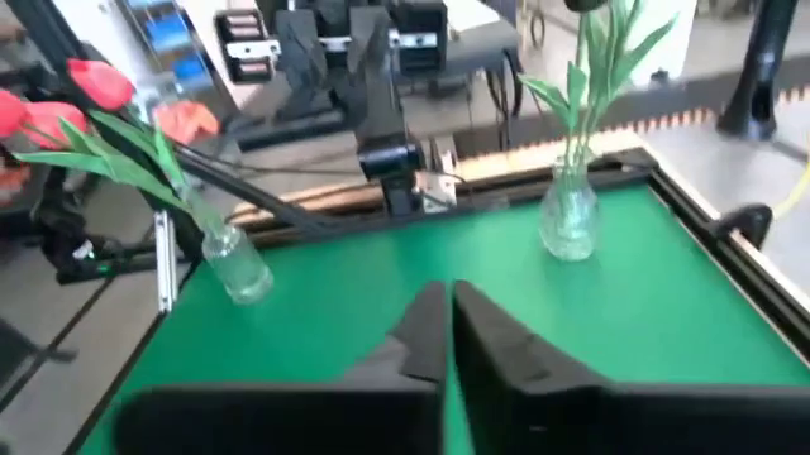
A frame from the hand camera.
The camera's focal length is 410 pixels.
- How wide does the red flower seen at 105,84 measure in centimeters? Round it.
= 3
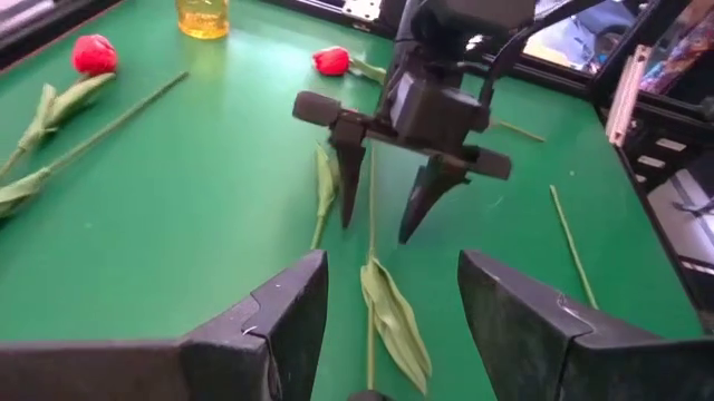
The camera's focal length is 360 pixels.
- How wide does the leaf seen at 395,321 measure in centimeters? Round it.
= 3
